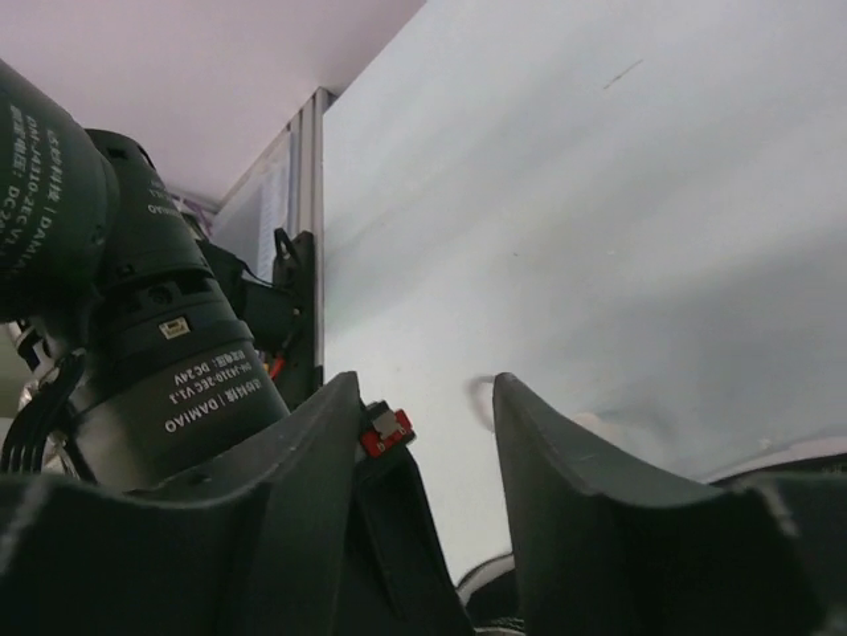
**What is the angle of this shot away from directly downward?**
50°

